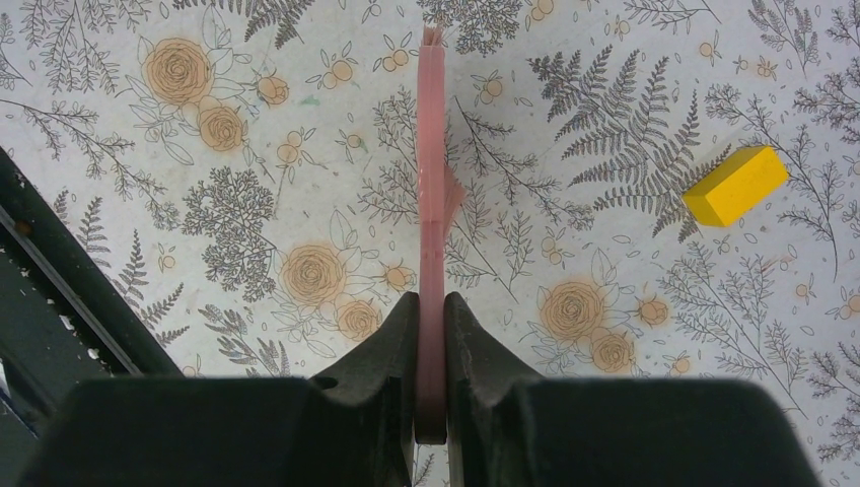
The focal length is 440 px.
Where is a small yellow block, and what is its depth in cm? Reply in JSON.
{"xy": [750, 172], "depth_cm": 26.3}
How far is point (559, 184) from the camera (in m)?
0.283
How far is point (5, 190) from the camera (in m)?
0.267
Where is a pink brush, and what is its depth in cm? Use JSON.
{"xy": [431, 365], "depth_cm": 11.5}
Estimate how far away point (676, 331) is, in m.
0.298
